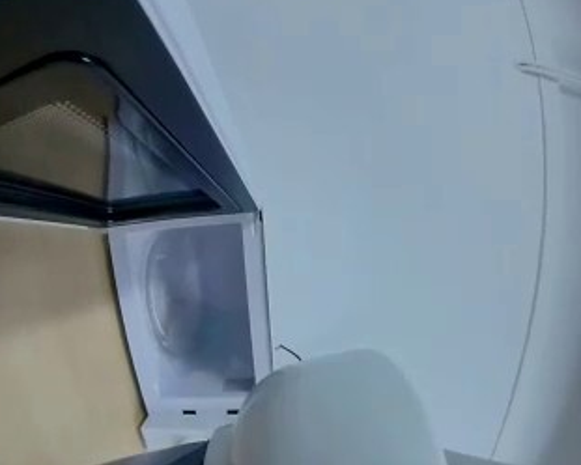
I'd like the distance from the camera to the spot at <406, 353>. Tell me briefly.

0.953 m or so.

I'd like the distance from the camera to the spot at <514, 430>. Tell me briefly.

1.001 m or so.

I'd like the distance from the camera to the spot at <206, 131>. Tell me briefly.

0.142 m or so.

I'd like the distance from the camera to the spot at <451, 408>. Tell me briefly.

0.976 m or so.

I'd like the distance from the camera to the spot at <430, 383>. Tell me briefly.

0.965 m or so.

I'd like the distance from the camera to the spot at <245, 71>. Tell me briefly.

0.889 m or so.

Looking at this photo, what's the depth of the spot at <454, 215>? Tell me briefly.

Maybe 0.931 m.

